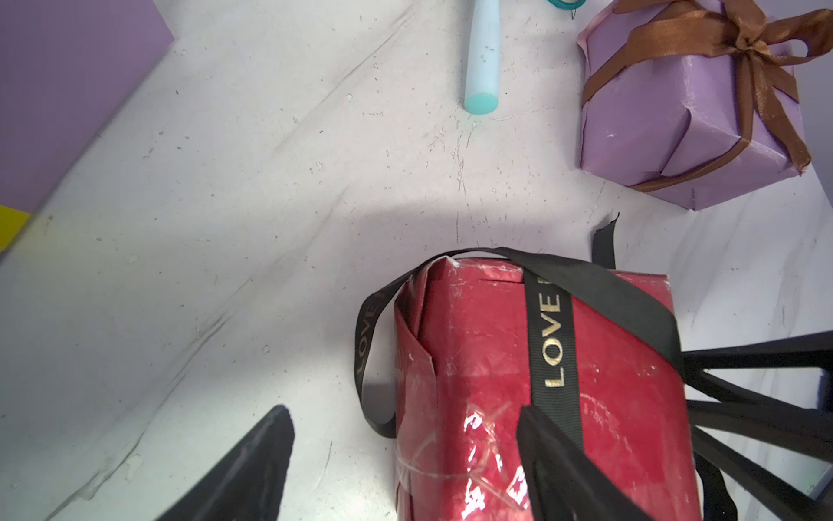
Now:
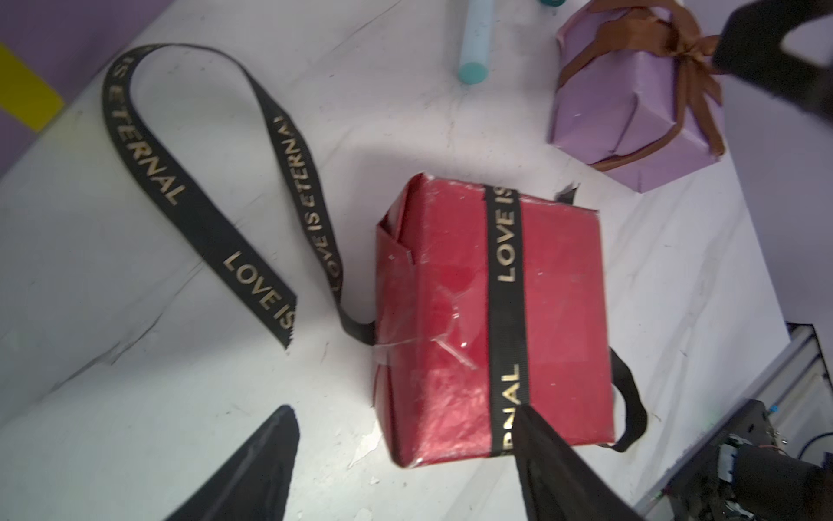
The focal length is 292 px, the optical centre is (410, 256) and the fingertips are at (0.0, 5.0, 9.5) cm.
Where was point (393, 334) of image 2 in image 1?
[416, 456]
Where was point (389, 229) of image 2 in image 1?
[407, 316]
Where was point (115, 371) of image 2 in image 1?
[95, 507]
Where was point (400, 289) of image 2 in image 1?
[423, 401]
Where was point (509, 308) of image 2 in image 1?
[560, 421]
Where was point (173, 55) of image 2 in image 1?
[147, 138]
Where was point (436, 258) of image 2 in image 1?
[465, 369]
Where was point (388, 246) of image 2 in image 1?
[406, 341]
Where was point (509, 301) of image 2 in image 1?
[559, 412]
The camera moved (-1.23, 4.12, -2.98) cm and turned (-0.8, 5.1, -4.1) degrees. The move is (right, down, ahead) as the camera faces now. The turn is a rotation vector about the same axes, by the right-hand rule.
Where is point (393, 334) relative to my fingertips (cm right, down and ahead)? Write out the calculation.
Match in image 1: (416, 456)
Lens distortion: small
With the camera's turn undone = (416, 456) rotated by (0.8, -5.1, 4.1) degrees = (376, 450)
Parallax in y = 450 - 334 = 116 px
Pixels from centre = 450 - 256 = 194 px
Depth = (focal length * move down - pixels from centre * move ahead) / parallax = (292 * 4.12 - 194 * (-2.98)) / 116 = (1203.04 - (-578.12)) / 116 = 1781.16 / 116 = 15.4 cm
Right of the camera: about -0.9 cm
Down from the camera: about 3.8 cm
Offset = (right, down, depth) - fingertips = (-0.9, 3.8, 15.4) - (0.0, 5.0, 9.5) = (-0.9, -1.2, 5.9) cm
Between the fingers? no
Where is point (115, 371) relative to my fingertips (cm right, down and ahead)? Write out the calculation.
Match in image 1: (95, 507)
Lens distortion: small
With the camera's turn undone = (95, 507) rotated by (0.8, -5.1, 4.1) degrees = (17, 501)
Parallax in y = 501 - 371 = 130 px
Pixels from centre = 501 - 256 = 245 px
Depth = (focal length * move down - pixels from centre * move ahead) / parallax = (292 * 4.12 - 245 * (-2.98)) / 130 = (1203.04 - (-730.1)) / 130 = 1933.14 / 130 = 14.9 cm
Right of the camera: about -15.1 cm
Down from the camera: about 5.5 cm
Offset = (right, down, depth) - fingertips = (-15.1, 5.5, 14.9) - (0.0, 5.0, 9.5) = (-15.1, 0.5, 5.4) cm
Between the fingers? no
